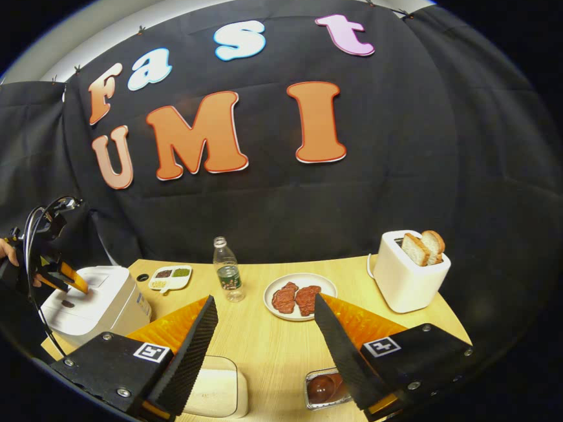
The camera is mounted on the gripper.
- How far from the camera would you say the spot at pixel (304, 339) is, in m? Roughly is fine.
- 0.39 m
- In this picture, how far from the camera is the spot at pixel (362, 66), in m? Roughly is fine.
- 0.53 m
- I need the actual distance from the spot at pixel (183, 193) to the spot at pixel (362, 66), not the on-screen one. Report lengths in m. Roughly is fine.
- 0.88 m
